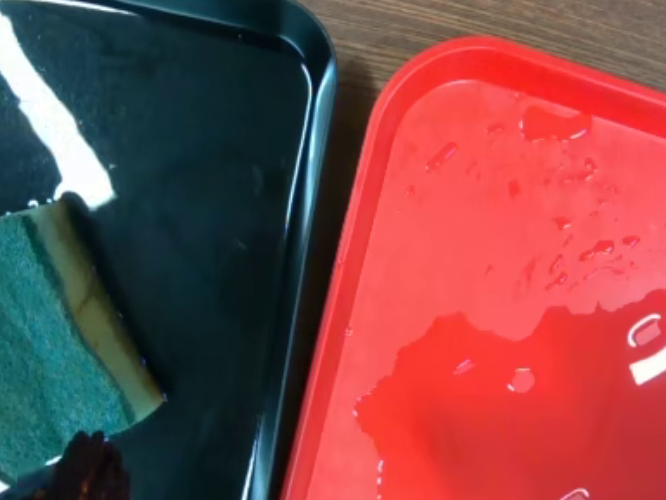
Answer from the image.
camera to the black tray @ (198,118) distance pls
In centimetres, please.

23.9 centimetres

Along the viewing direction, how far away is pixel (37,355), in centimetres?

21.6 centimetres

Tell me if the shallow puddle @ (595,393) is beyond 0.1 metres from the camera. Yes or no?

yes

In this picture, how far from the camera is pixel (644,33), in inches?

9.6 inches

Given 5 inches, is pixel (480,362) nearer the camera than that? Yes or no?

no

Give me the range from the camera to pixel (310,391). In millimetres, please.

243 millimetres

